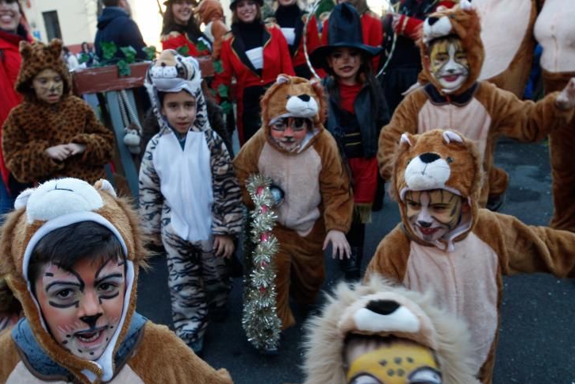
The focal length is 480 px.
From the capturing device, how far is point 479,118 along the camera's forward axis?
2696 millimetres

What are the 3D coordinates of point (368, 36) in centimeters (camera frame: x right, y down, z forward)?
(58, -112, 361)

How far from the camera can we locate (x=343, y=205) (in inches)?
109

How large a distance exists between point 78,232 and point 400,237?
1.33 meters

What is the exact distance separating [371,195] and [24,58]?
221cm

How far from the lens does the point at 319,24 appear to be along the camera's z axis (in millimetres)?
4182

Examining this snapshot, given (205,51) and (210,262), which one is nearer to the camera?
(210,262)

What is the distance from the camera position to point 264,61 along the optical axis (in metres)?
4.05

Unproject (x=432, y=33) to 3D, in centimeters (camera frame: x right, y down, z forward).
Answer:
(76, -83, 265)

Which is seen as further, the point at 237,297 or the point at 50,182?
the point at 237,297

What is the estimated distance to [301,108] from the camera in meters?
2.52

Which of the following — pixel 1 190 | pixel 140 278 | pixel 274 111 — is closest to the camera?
pixel 274 111

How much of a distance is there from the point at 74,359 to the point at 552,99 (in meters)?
2.51

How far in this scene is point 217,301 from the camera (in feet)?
10.5

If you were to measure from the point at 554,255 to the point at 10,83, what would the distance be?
3.09 m

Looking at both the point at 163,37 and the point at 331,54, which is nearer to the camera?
the point at 331,54

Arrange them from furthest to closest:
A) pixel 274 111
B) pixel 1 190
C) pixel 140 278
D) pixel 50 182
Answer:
pixel 140 278 → pixel 1 190 → pixel 274 111 → pixel 50 182

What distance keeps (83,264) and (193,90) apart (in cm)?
160

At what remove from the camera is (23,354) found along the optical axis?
1.32 meters

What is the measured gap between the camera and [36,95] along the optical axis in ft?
8.85

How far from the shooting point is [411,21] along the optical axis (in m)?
3.85

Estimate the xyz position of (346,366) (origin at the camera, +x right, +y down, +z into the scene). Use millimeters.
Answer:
(151, 454, 1257)

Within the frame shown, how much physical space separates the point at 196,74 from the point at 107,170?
67.4 inches
